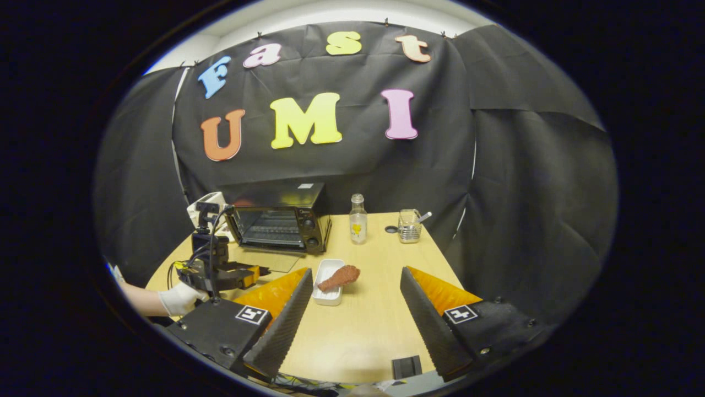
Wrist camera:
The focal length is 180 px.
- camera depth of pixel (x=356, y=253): 56.3 centimetres
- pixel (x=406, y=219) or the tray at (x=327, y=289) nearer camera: the tray at (x=327, y=289)
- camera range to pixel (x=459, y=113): 71.0 centimetres
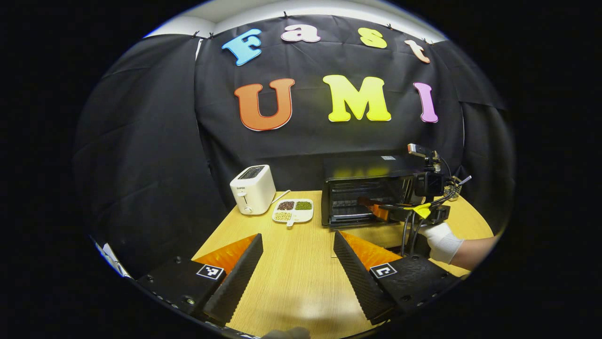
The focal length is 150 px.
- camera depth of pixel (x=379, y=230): 39.9 centimetres
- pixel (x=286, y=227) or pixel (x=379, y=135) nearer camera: pixel (x=286, y=227)
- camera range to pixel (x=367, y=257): 8.8 centimetres
